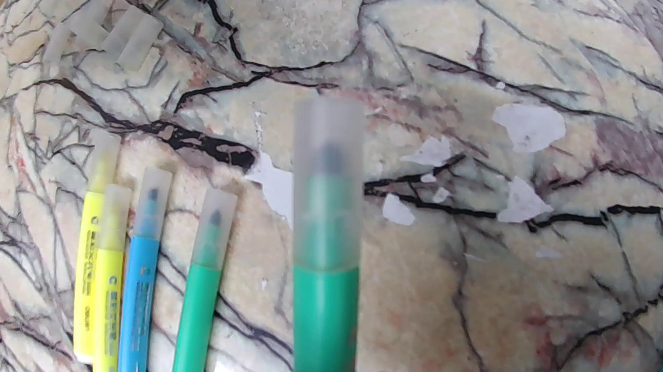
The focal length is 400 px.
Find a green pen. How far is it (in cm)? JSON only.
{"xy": [327, 161], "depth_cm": 7.8}
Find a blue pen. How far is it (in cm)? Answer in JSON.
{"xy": [155, 186], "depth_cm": 18.5}
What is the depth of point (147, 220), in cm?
18.0
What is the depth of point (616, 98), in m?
0.153
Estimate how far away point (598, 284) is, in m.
0.138
